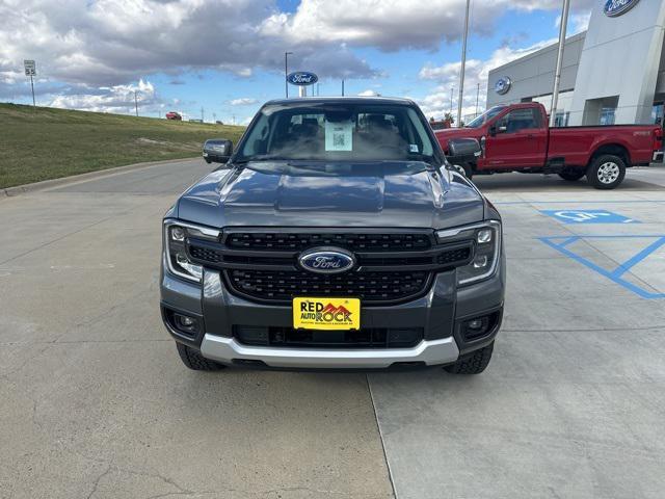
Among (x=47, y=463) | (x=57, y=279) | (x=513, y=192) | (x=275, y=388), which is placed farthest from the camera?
(x=513, y=192)

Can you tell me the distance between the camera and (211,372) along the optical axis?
11.2 feet

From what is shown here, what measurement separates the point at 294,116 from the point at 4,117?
53.1 metres

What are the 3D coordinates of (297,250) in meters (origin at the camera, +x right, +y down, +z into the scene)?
(-0.17, 0.00, 2.54)

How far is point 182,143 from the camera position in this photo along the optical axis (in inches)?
1346

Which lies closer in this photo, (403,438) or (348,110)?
(403,438)

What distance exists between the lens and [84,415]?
2.94 metres

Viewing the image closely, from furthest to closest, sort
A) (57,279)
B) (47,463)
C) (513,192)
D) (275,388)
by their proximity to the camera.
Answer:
(513,192) > (57,279) > (275,388) > (47,463)

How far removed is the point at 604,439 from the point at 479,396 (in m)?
0.68

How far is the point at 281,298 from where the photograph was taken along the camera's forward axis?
102 inches

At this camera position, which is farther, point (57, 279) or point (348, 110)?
point (57, 279)

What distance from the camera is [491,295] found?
2.69 metres

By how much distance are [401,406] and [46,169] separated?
15311 mm

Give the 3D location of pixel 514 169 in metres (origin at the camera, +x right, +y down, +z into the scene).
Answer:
(4.22, -1.84, 11.89)

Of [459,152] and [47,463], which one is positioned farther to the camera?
[459,152]

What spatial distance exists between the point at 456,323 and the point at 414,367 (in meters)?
0.32

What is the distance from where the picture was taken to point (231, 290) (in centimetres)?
263

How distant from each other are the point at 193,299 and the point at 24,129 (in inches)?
1600

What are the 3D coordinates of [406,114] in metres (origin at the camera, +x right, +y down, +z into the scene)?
(0.63, -1.14, 4.34)

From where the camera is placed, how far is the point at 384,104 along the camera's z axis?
173 inches

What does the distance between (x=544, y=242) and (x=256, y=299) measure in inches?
210

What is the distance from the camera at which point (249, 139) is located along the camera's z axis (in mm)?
4250

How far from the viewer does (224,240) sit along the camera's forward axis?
2.60 meters
